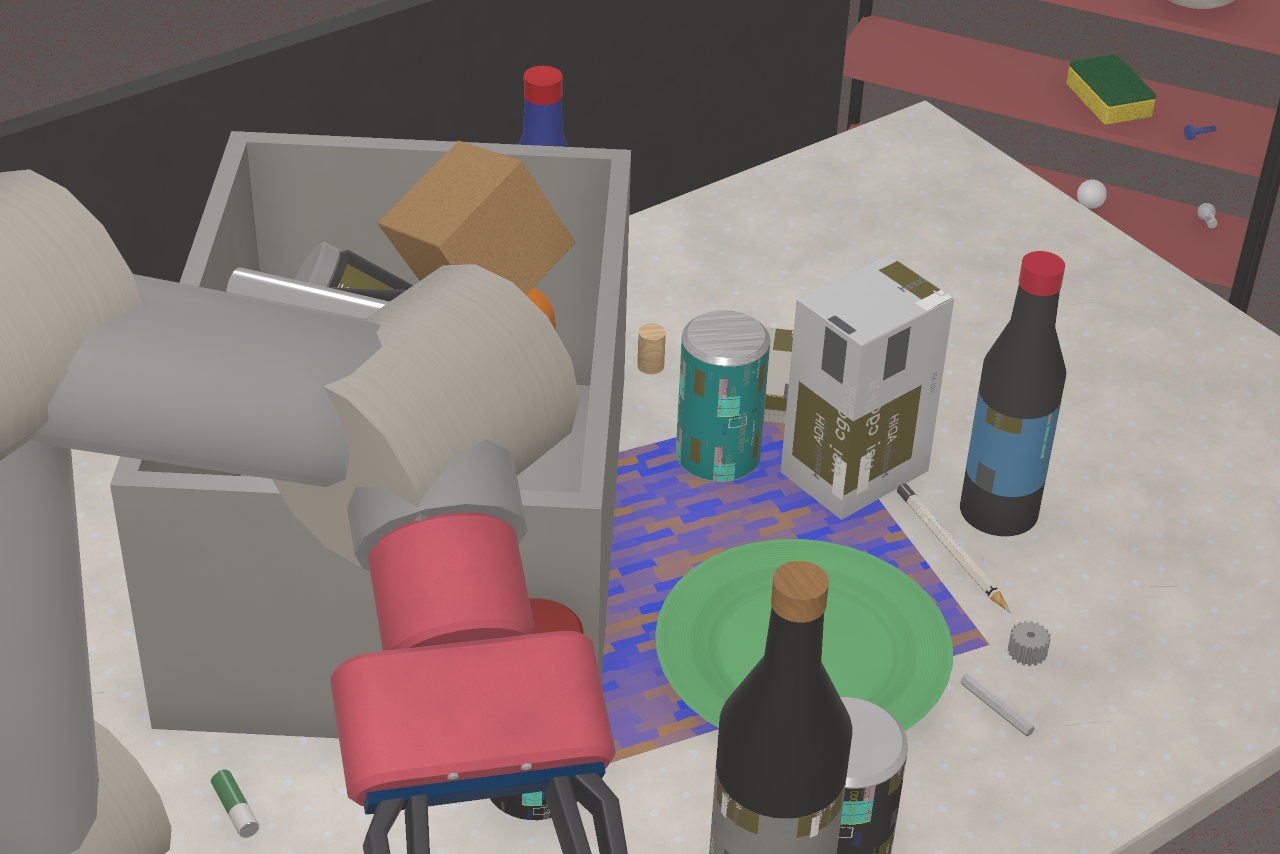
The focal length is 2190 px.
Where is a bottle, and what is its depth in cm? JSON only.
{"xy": [1017, 407], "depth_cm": 156.8}
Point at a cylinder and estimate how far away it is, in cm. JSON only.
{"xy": [651, 348], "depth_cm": 176.7}
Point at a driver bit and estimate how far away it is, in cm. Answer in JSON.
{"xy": [997, 705], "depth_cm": 150.6}
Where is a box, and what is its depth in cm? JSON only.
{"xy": [864, 384], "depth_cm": 157.6}
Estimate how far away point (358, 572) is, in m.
1.37
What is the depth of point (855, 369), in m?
1.56
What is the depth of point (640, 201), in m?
2.16
